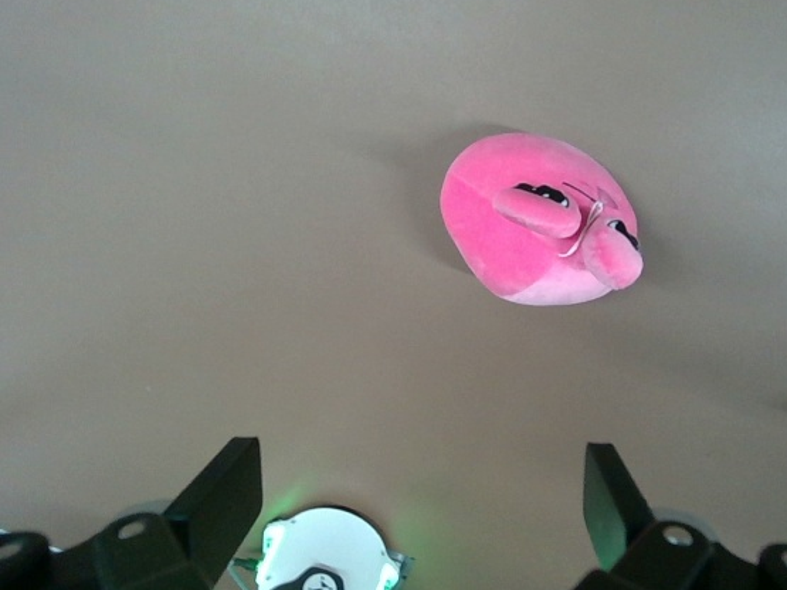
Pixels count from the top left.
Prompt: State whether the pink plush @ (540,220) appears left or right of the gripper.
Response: right

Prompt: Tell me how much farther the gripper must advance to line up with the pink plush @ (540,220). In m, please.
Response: 0.228 meters

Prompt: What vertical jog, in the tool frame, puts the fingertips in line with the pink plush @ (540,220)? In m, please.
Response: 0.076 meters up

